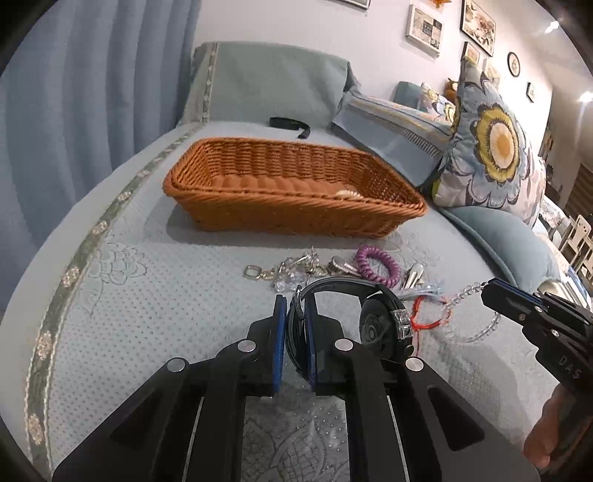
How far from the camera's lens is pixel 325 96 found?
96.3cm

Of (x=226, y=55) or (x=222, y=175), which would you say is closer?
(x=222, y=175)

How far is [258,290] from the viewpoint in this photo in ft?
0.614

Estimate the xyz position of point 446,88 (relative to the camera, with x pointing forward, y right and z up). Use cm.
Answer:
(109.0, 109.9, 114.3)

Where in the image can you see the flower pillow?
(493,148)

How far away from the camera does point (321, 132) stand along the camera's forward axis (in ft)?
2.999

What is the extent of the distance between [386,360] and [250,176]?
0.321 meters

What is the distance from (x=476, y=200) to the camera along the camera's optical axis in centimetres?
38.6

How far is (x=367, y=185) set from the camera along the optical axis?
0.348m

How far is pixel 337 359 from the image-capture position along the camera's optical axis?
0.073 meters

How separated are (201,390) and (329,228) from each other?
21.1cm

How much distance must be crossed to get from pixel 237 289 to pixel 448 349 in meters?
0.199

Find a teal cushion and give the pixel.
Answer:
(512, 244)

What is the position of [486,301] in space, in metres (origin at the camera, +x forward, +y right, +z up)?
(0.119, 0.139, -0.041)

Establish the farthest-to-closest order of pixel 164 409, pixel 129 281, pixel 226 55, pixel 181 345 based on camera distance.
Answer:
pixel 226 55 > pixel 129 281 > pixel 181 345 > pixel 164 409

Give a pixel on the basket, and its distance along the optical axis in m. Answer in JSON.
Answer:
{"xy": [297, 218], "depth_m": 0.227}

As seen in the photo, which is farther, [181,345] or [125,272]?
[125,272]

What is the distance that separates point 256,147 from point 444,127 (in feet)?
1.736

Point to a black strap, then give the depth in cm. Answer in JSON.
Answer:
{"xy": [290, 124], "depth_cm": 90.2}

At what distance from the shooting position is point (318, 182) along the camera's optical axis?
0.351 meters

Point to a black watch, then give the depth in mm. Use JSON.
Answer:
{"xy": [381, 323], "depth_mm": 113}

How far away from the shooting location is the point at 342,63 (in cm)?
91.0
